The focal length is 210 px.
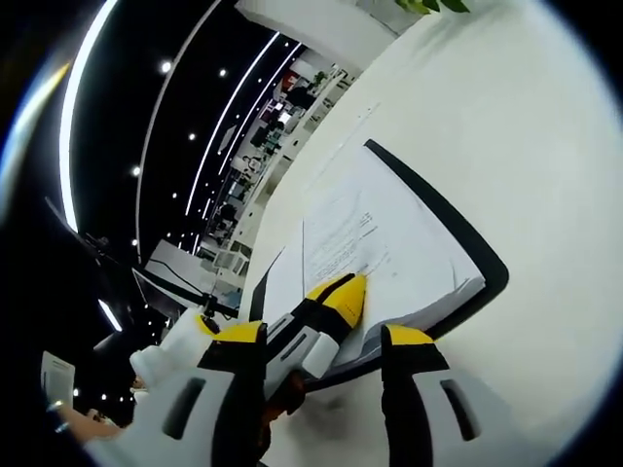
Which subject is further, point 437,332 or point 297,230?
point 297,230

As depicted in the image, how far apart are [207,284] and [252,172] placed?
3292 mm

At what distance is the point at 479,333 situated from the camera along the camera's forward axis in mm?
82

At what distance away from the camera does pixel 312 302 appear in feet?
0.587

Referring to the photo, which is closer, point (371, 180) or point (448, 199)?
point (448, 199)

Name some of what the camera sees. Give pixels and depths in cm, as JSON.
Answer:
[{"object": "page", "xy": [389, 244], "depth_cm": 17.0}]

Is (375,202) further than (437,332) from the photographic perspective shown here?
Yes

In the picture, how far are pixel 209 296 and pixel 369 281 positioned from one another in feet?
2.205

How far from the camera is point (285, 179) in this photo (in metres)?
0.976

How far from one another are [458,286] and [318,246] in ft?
0.685

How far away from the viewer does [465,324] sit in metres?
0.093

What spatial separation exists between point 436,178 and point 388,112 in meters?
0.229

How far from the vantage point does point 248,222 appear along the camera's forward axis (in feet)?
8.955

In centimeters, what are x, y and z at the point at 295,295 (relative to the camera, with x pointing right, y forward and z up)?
(-3.5, 29.3, -8.3)

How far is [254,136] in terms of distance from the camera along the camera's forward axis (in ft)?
16.967

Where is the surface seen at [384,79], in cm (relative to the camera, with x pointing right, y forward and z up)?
(18.2, 42.3, 44.4)

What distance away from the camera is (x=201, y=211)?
5408 mm

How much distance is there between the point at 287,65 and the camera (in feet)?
15.926
